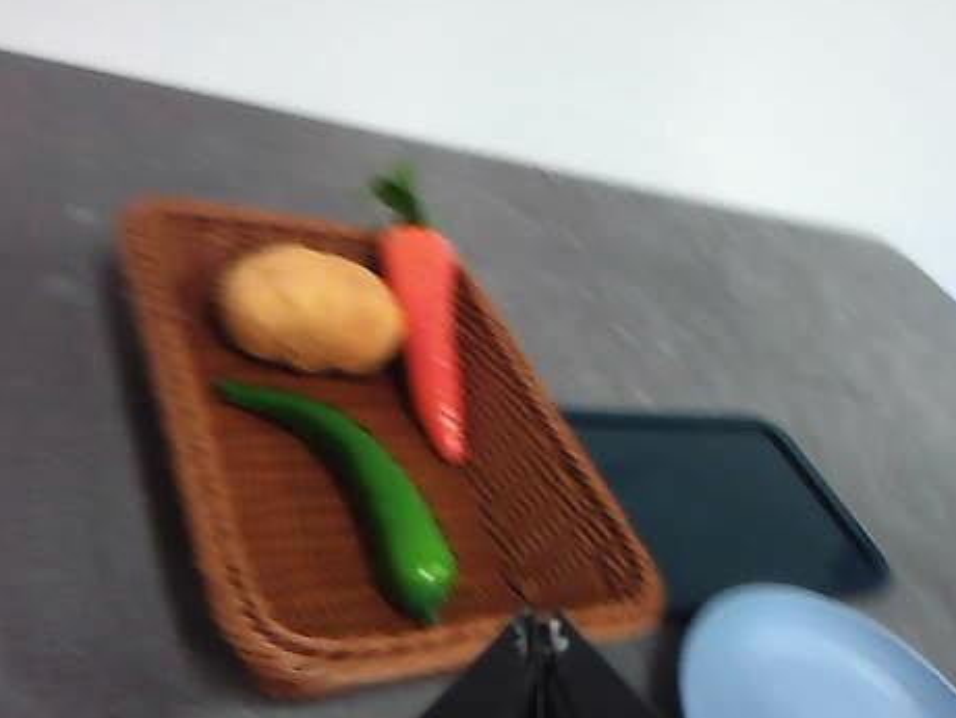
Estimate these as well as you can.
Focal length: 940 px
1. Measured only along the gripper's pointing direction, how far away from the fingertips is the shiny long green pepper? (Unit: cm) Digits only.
26
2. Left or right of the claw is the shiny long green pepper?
left
